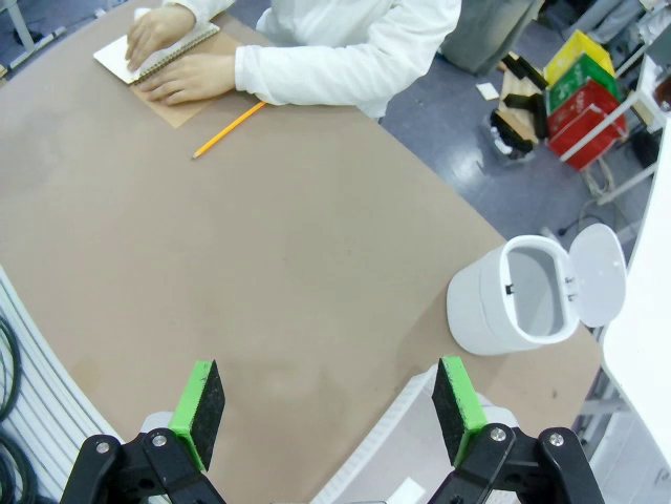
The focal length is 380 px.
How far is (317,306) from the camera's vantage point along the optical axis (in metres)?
0.489

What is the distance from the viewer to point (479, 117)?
6.104 ft

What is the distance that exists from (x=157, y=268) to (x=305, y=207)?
21.8 cm

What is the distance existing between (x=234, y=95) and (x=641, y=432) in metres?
1.949

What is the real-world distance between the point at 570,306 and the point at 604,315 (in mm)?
68

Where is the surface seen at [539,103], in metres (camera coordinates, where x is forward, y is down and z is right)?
(1.908, -0.950, 1.204)

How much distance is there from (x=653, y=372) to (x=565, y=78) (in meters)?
2.008

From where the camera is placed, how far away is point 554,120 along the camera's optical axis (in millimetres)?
1855

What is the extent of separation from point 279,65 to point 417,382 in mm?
480

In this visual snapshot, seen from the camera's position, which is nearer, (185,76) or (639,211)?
(185,76)

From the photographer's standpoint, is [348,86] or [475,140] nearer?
[348,86]

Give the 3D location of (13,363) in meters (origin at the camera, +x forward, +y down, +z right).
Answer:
(0.382, 0.140, -0.454)

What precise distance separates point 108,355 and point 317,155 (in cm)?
40.6

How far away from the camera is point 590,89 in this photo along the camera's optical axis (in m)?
1.566

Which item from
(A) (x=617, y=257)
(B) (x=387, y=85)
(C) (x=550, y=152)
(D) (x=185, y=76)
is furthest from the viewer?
(C) (x=550, y=152)

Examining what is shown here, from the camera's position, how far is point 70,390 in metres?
0.392

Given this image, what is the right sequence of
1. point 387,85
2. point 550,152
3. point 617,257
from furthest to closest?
point 550,152
point 387,85
point 617,257

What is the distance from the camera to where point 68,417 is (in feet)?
1.256

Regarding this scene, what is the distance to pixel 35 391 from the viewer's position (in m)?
0.382

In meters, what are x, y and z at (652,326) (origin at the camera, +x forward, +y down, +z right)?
(0.624, 0.137, 0.694)

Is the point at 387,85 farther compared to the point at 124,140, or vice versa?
the point at 387,85

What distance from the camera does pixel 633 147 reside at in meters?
2.199

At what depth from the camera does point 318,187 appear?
0.541 meters
